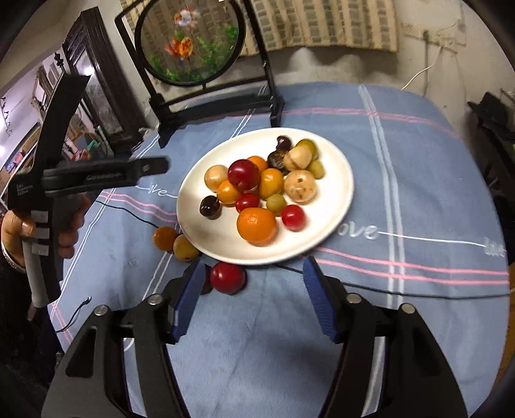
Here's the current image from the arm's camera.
Query: Please work out how wide the small orange fruit seen at column 256, row 224 is. Report lengths in m. Answer in a sentence.
Result: From the image, the width of the small orange fruit seen at column 256, row 224 is estimated at 0.045 metres.
Query: Estimate the real-world distance between the white plate seen at column 217, row 238 and the black stand seen at column 170, row 121. Report lengths in m. Answer in a sentence.
Result: In the real scene, the white plate seen at column 217, row 238 and the black stand seen at column 170, row 121 are separated by 0.462 metres, point to point.
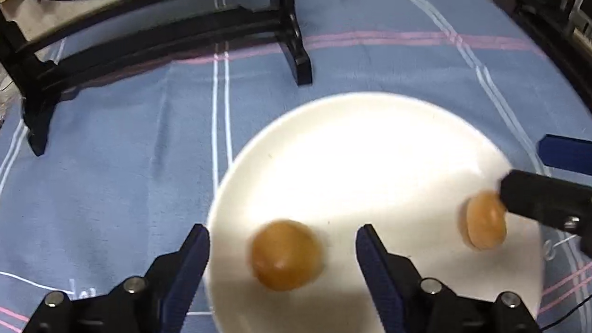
Query: Estimate the real-world distance between the brown round fruit seen at column 482, row 217 and the blue cloth seen at column 75, row 219. Report lengths in m. Answer in a sentence.
Result: In the real scene, the brown round fruit seen at column 482, row 217 and the blue cloth seen at column 75, row 219 are separated by 0.331 metres, point to point.
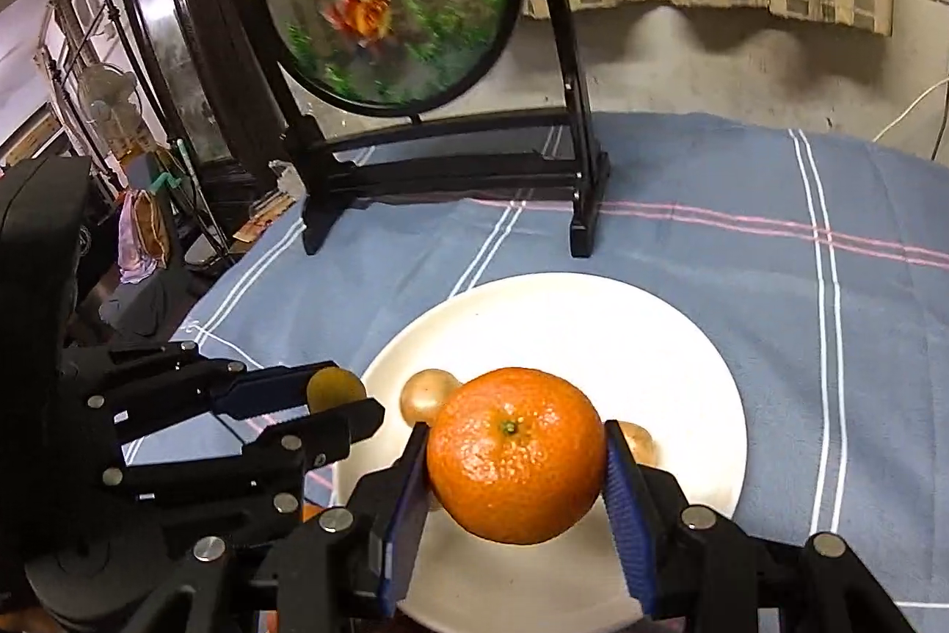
Query: Estimate the real-world distance between the plate seen at column 645, row 364 and the large orange seen at column 515, row 443. Report lengths in m. Answer in a sentence.
Result: In the real scene, the plate seen at column 645, row 364 and the large orange seen at column 515, row 443 are separated by 0.213 metres, point to point.
